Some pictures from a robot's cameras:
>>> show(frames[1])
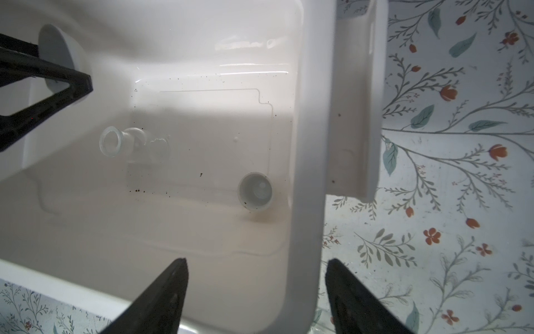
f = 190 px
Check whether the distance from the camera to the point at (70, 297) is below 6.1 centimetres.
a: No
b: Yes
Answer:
a
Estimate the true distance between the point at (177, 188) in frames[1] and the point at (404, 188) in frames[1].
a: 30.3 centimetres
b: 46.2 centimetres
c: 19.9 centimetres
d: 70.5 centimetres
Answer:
a
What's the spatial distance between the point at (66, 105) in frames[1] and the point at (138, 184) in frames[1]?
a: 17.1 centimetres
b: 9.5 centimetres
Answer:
a
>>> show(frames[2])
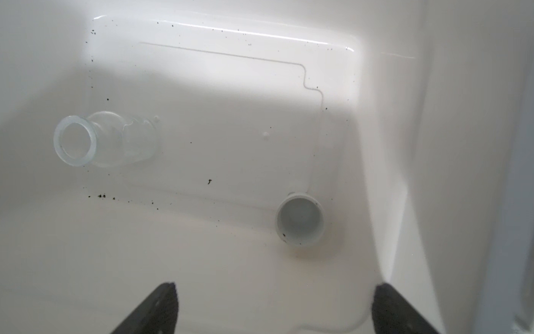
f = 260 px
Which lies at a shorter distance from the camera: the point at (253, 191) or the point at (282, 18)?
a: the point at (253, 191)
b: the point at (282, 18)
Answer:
b
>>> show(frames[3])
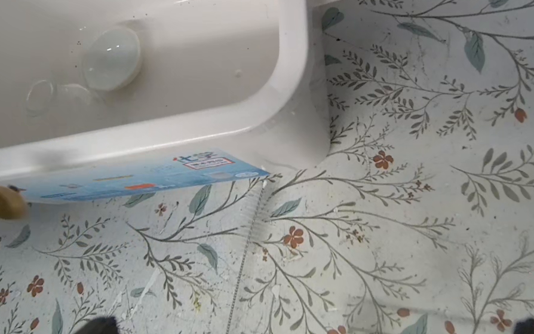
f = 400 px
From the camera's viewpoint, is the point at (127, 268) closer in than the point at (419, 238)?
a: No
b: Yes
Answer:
a
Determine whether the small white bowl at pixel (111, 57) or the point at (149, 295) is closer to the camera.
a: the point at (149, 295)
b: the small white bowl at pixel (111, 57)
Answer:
a
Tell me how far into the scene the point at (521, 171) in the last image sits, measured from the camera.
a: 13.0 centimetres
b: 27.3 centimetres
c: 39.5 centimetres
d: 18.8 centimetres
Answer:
b
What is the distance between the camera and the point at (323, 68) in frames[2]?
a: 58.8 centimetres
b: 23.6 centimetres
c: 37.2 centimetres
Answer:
b
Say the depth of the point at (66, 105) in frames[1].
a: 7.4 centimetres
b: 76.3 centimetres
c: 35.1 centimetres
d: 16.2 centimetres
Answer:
d
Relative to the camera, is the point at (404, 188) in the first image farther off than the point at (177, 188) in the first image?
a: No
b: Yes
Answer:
a
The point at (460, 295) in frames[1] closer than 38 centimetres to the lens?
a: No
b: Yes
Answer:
b
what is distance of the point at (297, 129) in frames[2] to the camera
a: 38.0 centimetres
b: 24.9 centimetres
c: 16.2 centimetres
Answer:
b
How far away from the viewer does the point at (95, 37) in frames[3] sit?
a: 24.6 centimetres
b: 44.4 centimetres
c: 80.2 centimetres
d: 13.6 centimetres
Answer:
b
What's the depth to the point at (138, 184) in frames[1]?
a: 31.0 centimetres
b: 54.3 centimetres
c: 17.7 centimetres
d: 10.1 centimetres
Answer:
a
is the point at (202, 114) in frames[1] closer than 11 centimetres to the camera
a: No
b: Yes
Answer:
a
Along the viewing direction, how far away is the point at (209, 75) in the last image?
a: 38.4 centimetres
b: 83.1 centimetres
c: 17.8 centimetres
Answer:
a
